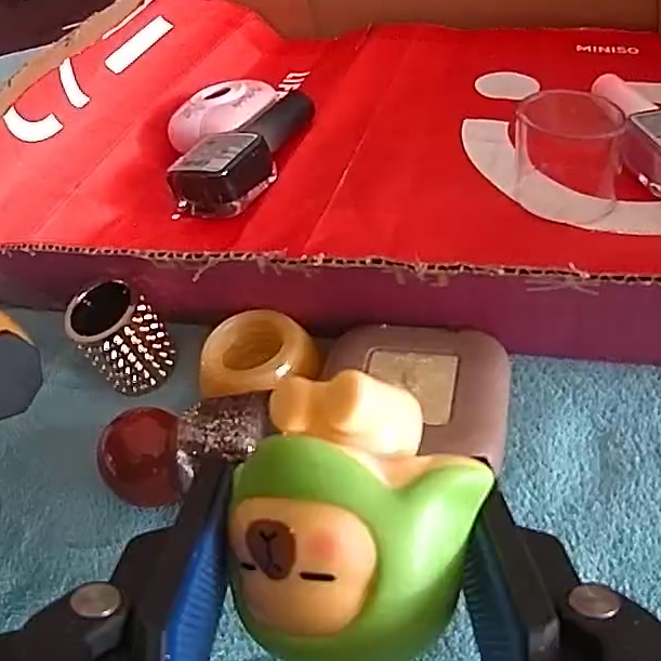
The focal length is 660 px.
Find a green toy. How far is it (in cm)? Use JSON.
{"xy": [348, 541], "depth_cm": 8.6}
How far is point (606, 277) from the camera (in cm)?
14.1
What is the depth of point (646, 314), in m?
0.149
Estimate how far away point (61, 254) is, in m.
0.194
